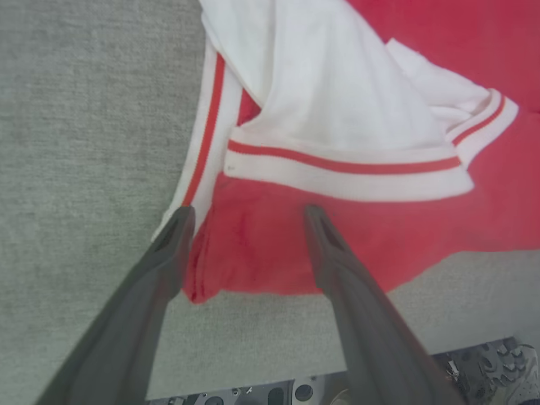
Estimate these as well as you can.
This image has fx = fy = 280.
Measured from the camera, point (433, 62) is 12.4 centimeters away.
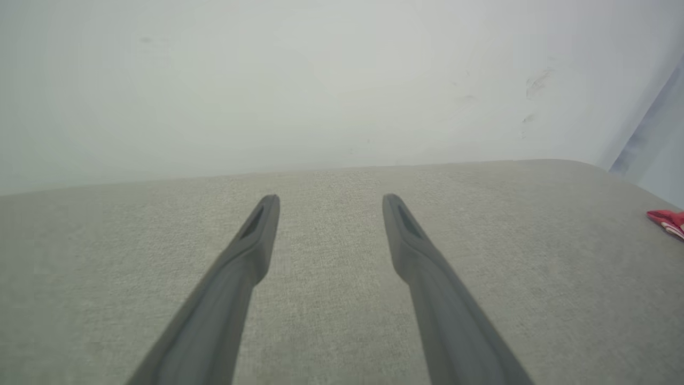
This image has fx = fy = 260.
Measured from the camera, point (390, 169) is 41.8 centimeters away.
